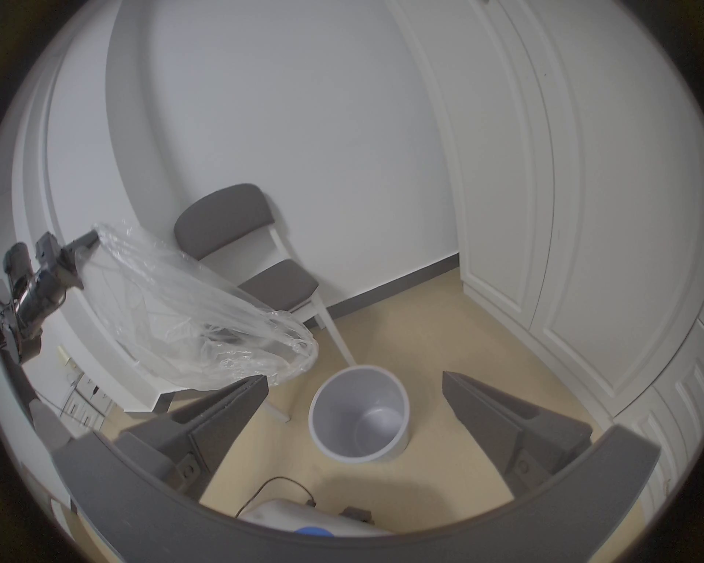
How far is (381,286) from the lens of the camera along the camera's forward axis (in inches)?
39.53

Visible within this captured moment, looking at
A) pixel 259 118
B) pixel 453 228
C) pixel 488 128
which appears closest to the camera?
pixel 488 128

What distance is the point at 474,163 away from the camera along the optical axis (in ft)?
1.495

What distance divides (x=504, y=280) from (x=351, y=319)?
0.723 meters

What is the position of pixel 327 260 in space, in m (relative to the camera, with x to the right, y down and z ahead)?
(-0.112, -0.103, 0.887)

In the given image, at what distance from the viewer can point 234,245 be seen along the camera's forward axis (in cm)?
74.0

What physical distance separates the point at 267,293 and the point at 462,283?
921 millimetres

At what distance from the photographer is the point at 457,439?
0.391 metres

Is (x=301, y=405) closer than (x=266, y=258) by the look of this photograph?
Yes

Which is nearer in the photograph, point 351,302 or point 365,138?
point 365,138

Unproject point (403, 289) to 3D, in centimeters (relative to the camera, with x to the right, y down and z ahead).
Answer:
(28.9, 3.5, 103.9)

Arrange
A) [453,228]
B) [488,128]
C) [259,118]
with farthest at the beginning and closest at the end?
[453,228]
[259,118]
[488,128]

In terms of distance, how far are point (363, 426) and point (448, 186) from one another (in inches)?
42.46

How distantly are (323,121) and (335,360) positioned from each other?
100.2 cm

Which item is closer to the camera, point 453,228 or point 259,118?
point 259,118

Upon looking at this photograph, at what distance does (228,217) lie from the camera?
0.615 m

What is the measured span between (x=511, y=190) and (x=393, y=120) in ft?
1.892

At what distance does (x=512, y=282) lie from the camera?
0.506 metres

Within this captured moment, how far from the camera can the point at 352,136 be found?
656 mm

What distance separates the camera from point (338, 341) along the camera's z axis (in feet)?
1.965

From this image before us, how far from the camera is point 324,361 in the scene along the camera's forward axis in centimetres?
80.8

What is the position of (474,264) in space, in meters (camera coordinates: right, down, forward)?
(0.495, -0.073, 0.682)

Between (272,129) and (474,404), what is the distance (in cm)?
91.2
